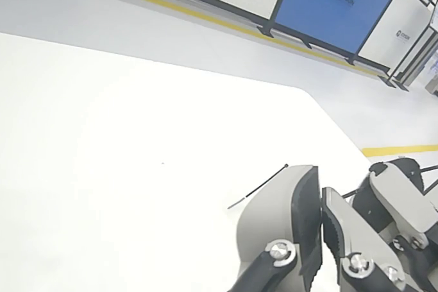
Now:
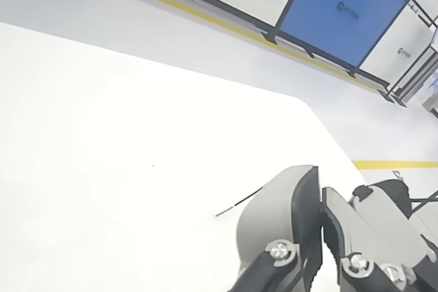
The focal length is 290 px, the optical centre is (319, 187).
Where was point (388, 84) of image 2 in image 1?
[389, 69]
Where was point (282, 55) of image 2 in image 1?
[279, 48]
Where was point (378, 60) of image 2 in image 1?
[376, 45]
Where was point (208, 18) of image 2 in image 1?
[203, 16]
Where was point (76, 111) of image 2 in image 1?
[84, 115]
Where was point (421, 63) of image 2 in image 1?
[421, 44]
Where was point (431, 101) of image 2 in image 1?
[433, 82]
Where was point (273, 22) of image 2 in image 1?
[268, 15]
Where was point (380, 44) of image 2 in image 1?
[378, 28]
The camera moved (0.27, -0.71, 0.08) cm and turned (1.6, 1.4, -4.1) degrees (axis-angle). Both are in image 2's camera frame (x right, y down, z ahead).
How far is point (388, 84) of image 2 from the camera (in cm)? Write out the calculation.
Same point in image 1: (389, 69)
Lens distortion: small
Without the rotation = (389, 69) rotated by (-1.6, -1.4, 4.1) degrees = (389, 84)
Disparity in x = 389 − 388 = 1 px, too small to triangulate
Estimated depth ≈ 342.8 cm
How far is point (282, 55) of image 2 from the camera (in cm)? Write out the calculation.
Same point in image 1: (279, 48)
Lens distortion: small
Without the rotation = (279, 48) rotated by (-1.6, -1.4, 4.1) degrees = (282, 55)
Disparity in x = 282 − 282 = 0 px, too small to triangulate
Estimated depth ≈ 231.7 cm
